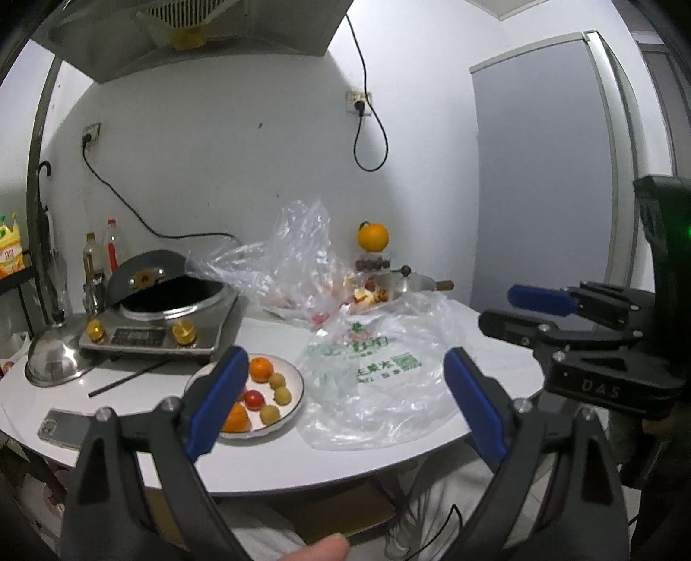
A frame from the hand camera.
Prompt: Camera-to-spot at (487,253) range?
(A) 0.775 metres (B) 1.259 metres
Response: A

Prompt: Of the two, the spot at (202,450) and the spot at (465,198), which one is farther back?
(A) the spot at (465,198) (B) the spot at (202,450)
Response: A

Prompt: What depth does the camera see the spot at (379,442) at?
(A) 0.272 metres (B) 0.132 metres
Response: A

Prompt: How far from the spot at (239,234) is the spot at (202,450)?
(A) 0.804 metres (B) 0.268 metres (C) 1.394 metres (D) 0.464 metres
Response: A

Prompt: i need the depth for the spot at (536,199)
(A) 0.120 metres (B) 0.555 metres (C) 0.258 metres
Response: B

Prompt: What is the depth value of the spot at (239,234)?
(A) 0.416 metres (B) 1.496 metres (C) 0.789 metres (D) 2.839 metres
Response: C

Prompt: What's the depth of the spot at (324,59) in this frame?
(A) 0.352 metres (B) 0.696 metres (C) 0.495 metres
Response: B

